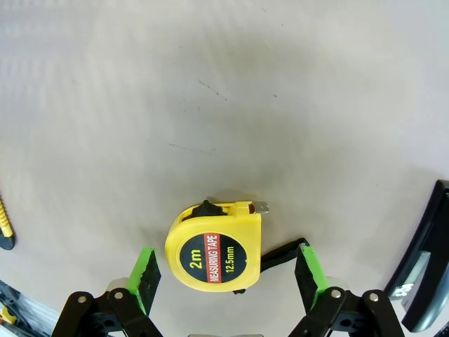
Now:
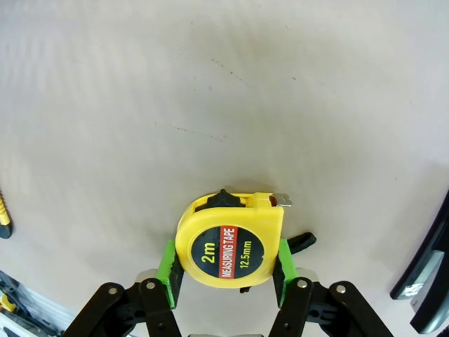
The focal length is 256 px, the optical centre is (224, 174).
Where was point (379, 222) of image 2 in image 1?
[363, 225]
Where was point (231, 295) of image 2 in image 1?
[225, 298]
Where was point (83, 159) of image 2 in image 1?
[82, 173]
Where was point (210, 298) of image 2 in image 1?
[205, 303]
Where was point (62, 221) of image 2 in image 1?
[63, 231]
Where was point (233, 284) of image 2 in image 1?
[221, 288]
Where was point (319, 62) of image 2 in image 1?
[298, 78]
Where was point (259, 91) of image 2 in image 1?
[243, 107]
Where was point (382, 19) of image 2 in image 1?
[358, 33]
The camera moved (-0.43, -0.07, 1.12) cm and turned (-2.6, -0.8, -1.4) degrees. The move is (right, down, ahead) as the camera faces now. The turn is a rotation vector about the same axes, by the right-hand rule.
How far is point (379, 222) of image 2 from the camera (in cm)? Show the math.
Same point in image 1: (363, 225)
Lens distortion: too large to triangulate
Depth ≈ 14.4 cm
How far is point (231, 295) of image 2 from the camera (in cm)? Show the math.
Same point in image 1: (225, 298)
Lens distortion: too large to triangulate
Depth ≈ 17.9 cm
